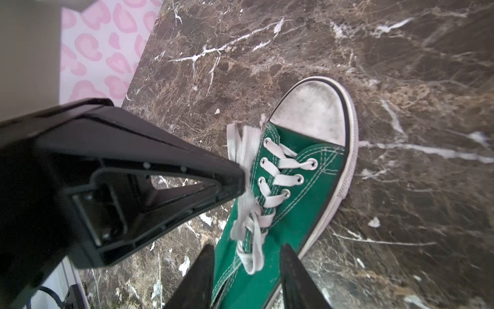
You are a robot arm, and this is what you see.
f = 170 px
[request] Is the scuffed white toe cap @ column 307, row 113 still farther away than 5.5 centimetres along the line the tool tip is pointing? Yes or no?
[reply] Yes
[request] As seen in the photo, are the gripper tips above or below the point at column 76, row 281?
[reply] In the photo, the gripper tips are above the point at column 76, row 281.
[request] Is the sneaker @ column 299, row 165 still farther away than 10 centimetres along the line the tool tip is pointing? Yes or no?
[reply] No
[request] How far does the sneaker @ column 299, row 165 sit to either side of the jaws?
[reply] 0.046 metres to the right or so.
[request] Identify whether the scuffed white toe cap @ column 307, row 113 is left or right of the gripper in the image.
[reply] From what I can see, right.
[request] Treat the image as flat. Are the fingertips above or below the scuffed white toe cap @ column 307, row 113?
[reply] The fingertips appear below the scuffed white toe cap @ column 307, row 113 in the image.
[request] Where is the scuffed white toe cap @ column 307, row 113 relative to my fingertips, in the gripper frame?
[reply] You'd move 0.056 metres to the right, 0.050 metres up and 0.089 metres forward.
